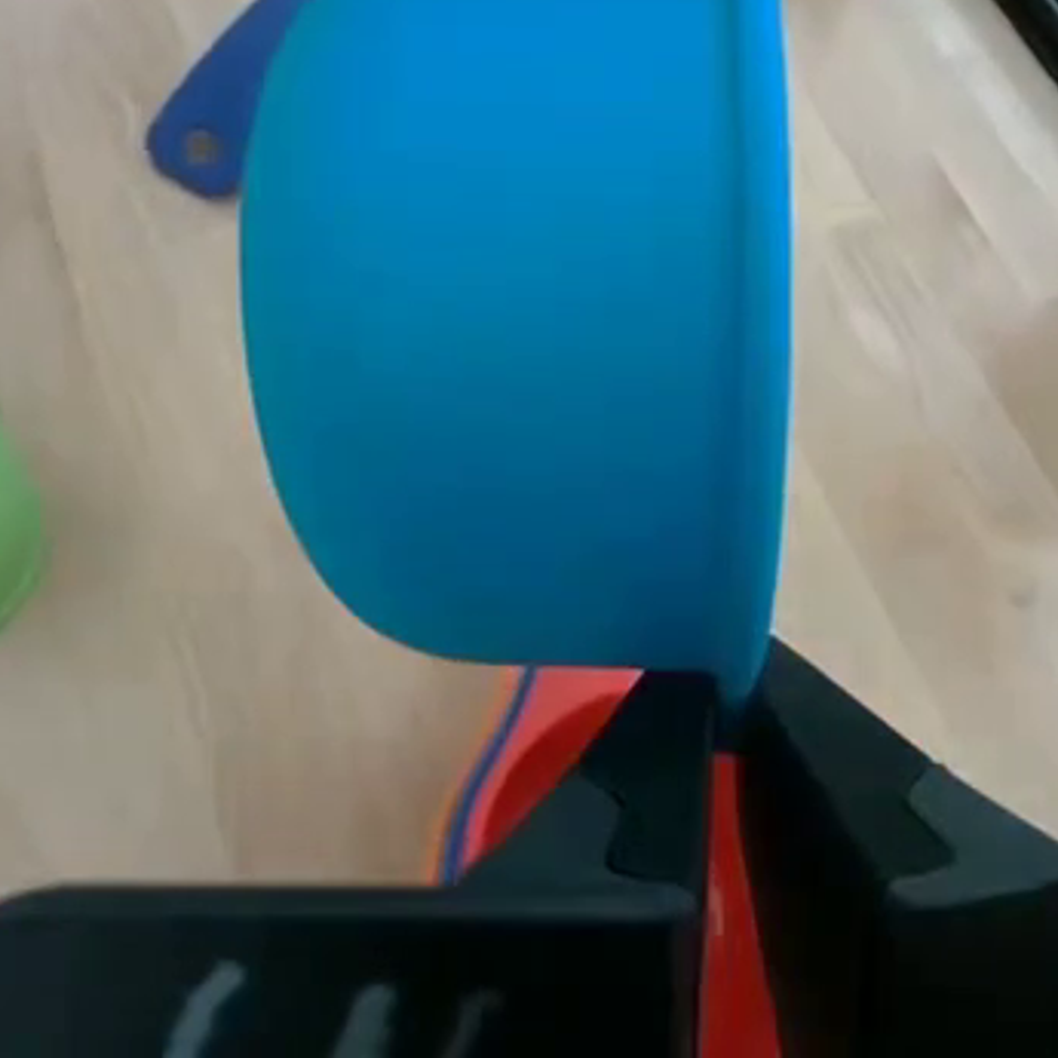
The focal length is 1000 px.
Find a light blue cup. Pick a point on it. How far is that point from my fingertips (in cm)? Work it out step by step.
Where the fingertips would meet: at (704, 677), depth ≈ 10.9 cm
Light blue cup: at (519, 179), depth ≈ 7.8 cm
Forward = object depth − fingertip depth = 7.8 − 10.9 = -3.1 cm
Right of the fingertips ≈ -1.8 cm
Down from the fingertips ≈ -4.4 cm
Distance = √(forward² + right² + down²) = √((-3.1)² + (-1.8)² + (-4.4)²) = 5.7 cm
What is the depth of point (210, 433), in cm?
24.0
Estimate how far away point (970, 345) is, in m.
0.358
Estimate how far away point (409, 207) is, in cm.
8.0
